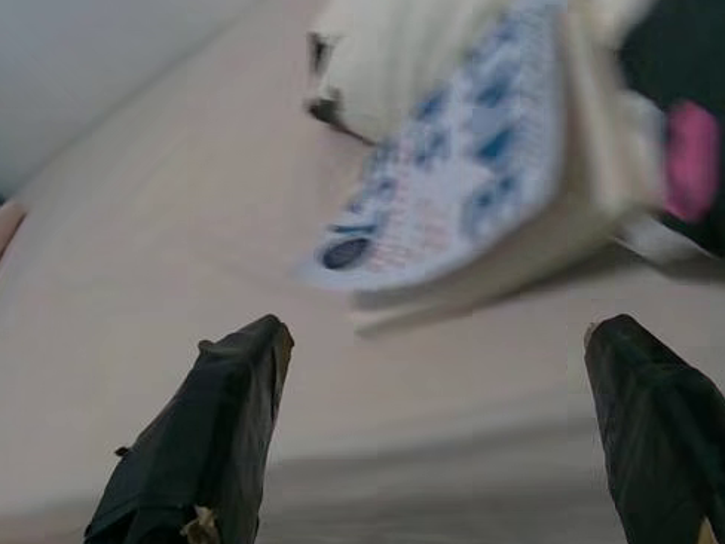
- Which one is deeper in the image, the spot at pixel (687, 207) or the spot at pixel (441, 497)?
A: the spot at pixel (441, 497)
B: the spot at pixel (687, 207)
- A
- is the spot at pixel (480, 419) closer than 30 inches to the camera
A: Yes
B: No
- A
- Need depth of the spot at pixel (477, 31) from the camera.
A: 13 inches
B: 25 inches
- A
- what depth is the spot at pixel (363, 40) at
A: 58 inches
B: 16 inches
C: 8 inches
D: 30 inches
- B
- Please tell me the depth of the spot at pixel (507, 465) as seen from the camera.
A: 12 inches
B: 21 inches
- A
- I need to know if the spot at pixel (320, 192) is closer than 9 inches to the camera.
A: No
B: Yes
- A
